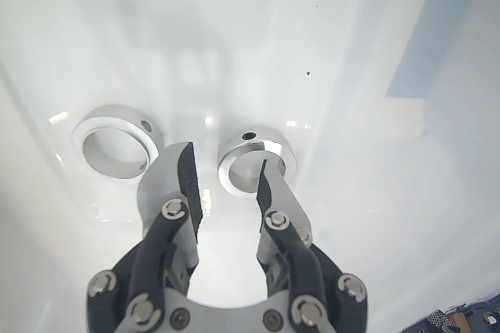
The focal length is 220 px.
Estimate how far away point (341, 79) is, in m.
0.116
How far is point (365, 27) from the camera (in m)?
0.100
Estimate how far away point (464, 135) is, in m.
0.148
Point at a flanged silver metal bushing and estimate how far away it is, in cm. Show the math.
Pixel: (241, 158)
Endpoints: (218, 174), (289, 145)
Size in pixels = √((289 − 218)² + (174 − 145)²) = 77 px
True size ≈ 4.6 cm
Depth = focal length × true size / size in pixels = 220 × 4.6 / 77 = 13.1 cm
